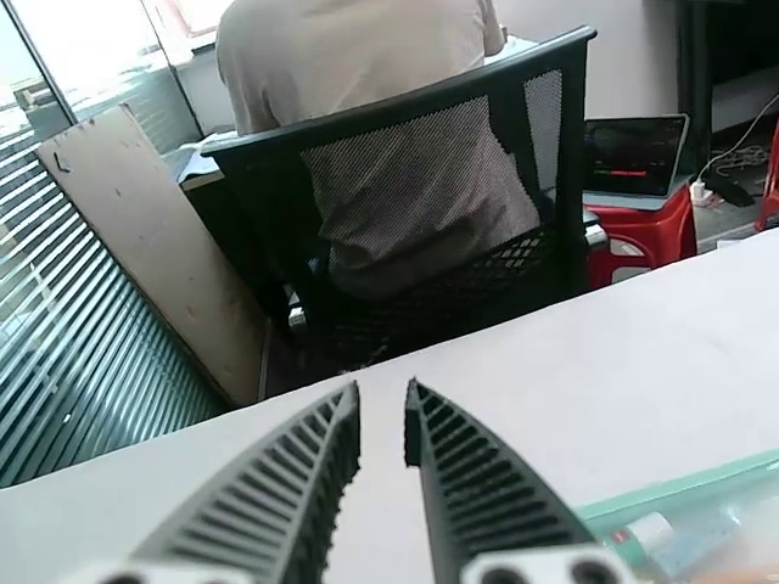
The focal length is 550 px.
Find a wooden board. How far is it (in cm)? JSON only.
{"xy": [104, 163], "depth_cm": 108.3}
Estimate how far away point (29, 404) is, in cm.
76.3
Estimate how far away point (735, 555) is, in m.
0.299
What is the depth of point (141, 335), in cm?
105.1
